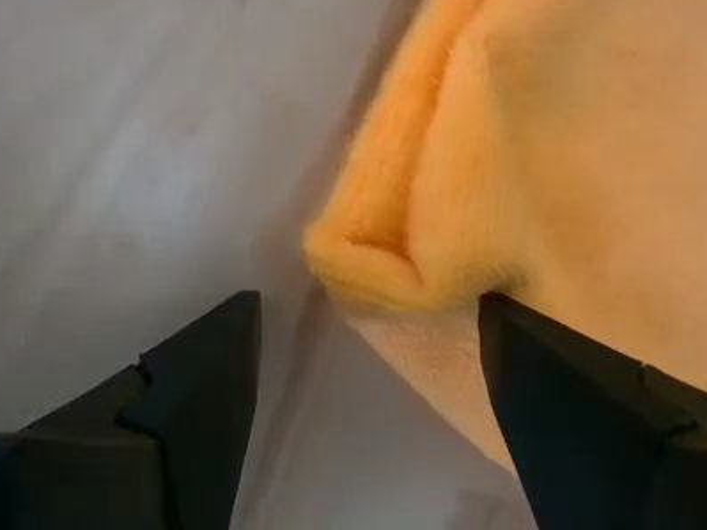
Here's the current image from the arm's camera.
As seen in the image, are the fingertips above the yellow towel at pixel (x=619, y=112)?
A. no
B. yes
A. no
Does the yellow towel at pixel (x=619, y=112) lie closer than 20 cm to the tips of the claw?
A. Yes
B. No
A. Yes
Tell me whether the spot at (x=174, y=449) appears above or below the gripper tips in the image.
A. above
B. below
B. below
